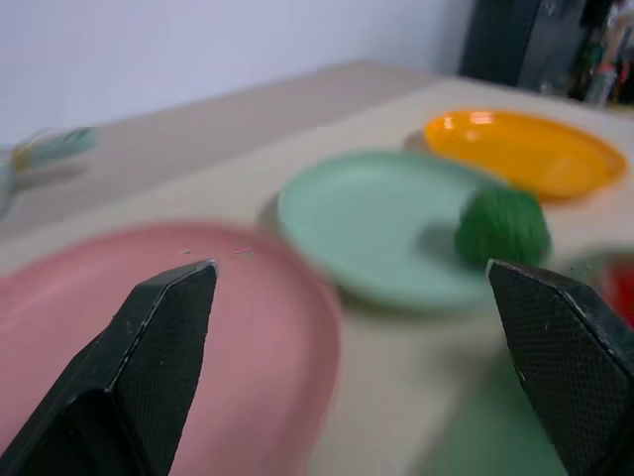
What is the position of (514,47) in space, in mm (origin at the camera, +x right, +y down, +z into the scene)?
(463, -451, 903)

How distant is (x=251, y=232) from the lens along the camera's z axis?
273 mm

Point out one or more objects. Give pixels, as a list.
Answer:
- yellow-orange plate (535,149)

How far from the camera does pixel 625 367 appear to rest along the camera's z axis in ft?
0.190

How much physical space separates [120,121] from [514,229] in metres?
0.468

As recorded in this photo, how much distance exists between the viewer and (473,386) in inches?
7.66

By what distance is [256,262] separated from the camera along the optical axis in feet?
0.843

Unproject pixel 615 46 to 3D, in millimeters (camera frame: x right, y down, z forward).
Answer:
(838, -543, 1081)

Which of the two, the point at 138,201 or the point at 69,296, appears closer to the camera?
the point at 69,296

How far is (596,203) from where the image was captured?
350 mm

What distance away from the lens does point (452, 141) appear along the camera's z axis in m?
0.444

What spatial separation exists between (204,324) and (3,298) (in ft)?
0.645

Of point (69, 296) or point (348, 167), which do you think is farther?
point (348, 167)

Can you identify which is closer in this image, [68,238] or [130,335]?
[130,335]

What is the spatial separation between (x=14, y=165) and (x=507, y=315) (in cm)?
42.3

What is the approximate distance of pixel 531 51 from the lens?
3.008 ft

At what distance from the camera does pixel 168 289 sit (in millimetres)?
75

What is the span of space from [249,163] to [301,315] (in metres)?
0.219
